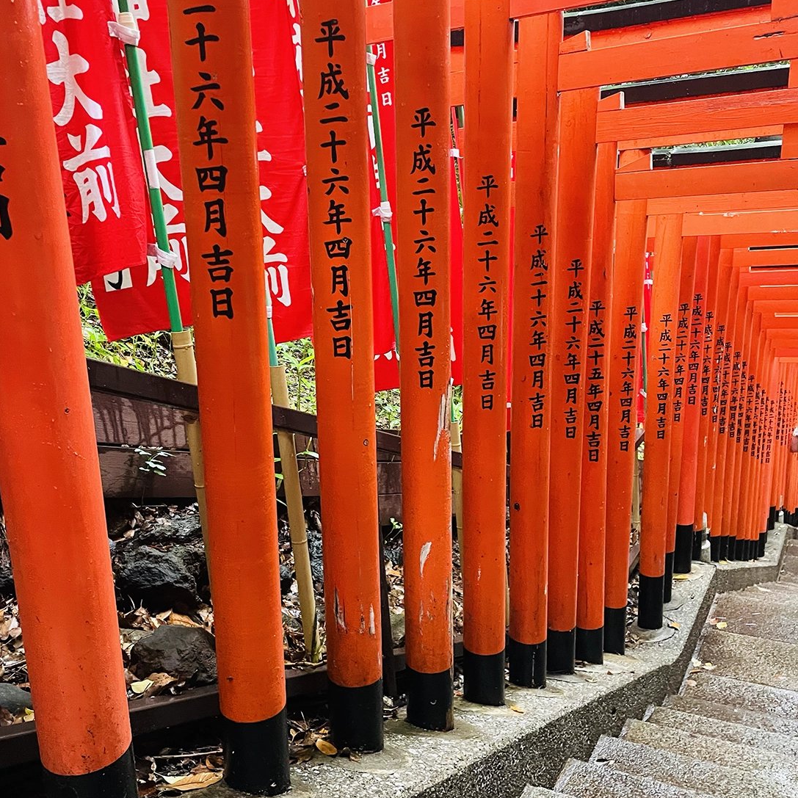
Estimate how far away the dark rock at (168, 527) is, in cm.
437.5
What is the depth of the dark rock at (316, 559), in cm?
529.9
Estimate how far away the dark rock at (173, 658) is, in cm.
316.2
